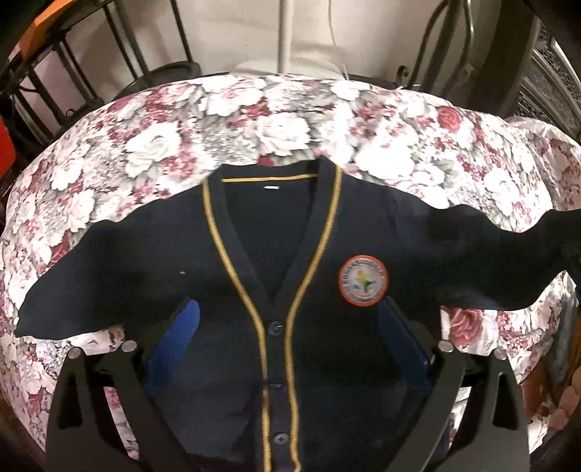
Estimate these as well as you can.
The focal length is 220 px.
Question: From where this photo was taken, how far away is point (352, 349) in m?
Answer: 0.191m

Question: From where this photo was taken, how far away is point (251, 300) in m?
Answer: 0.213m

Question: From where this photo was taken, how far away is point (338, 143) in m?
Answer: 0.263m

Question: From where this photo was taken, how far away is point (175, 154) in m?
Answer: 0.271m

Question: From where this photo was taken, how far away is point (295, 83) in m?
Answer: 0.305m

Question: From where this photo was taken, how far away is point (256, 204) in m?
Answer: 0.246m

